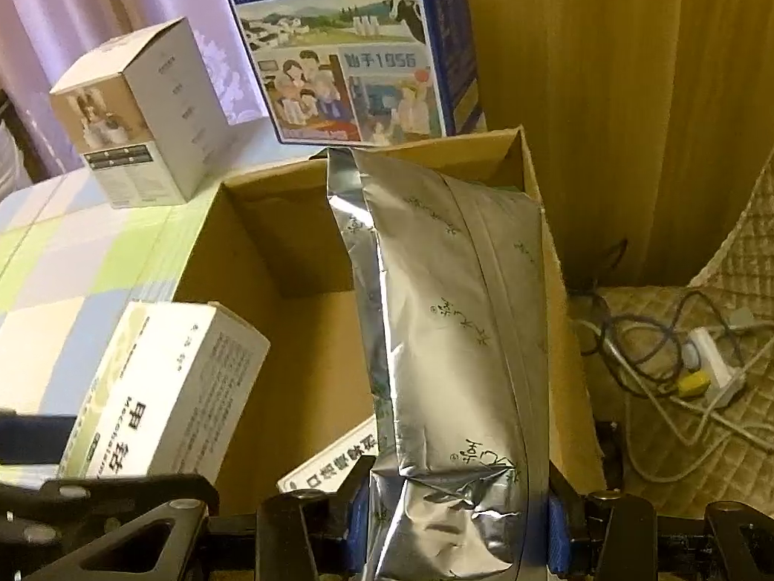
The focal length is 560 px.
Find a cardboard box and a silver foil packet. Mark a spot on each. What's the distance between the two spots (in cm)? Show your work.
Cardboard box: at (136, 102), depth ~ 45.1 cm
Silver foil packet: at (446, 257), depth ~ 11.8 cm
Difference across the image ~ 37.4 cm
Depth difference = 45.1 - 11.8 = 33.3 cm
Distance = sqrt(difference across the image**2 + depth difference**2) = sqrt(37.4**2 + 33.3**2) = 50.1 cm
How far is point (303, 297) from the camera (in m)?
0.440
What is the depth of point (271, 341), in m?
0.416
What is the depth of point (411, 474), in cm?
10.7
